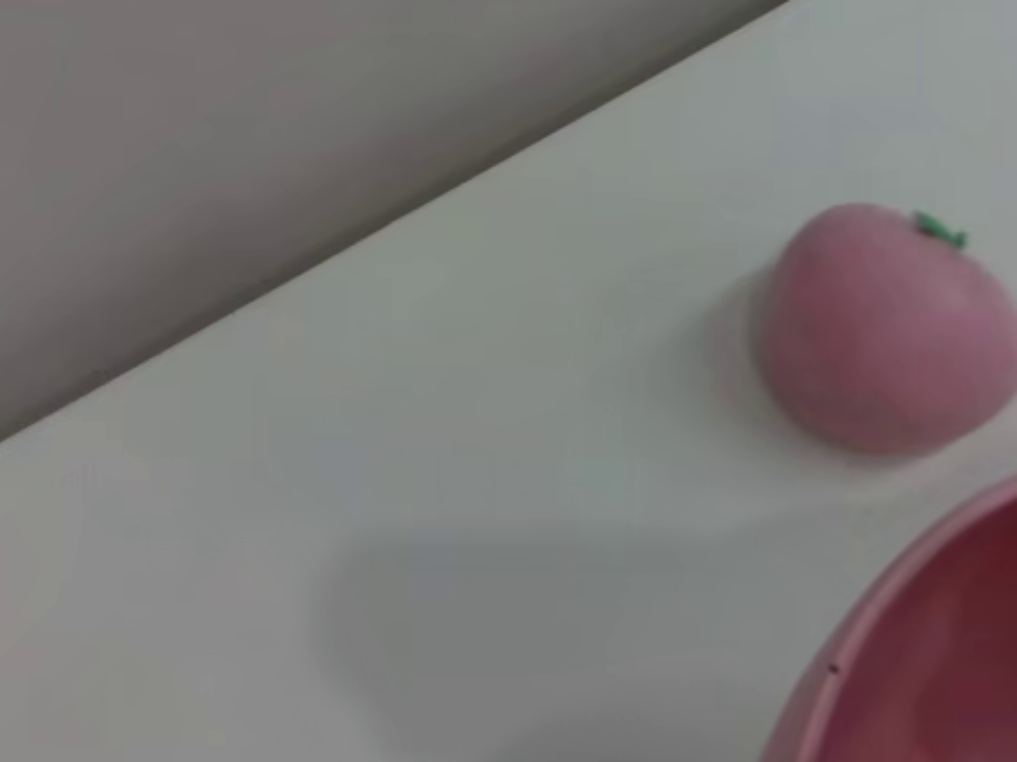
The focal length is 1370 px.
what depth is the small pink peach-like fruit at pixel (x=891, y=330) at
In inches, please. A rough figure will do.
approx. 13 inches
Does a 1.3 inches opening suffice to grasp the small pink peach-like fruit at pixel (x=891, y=330) across its width? Answer yes or no.
no
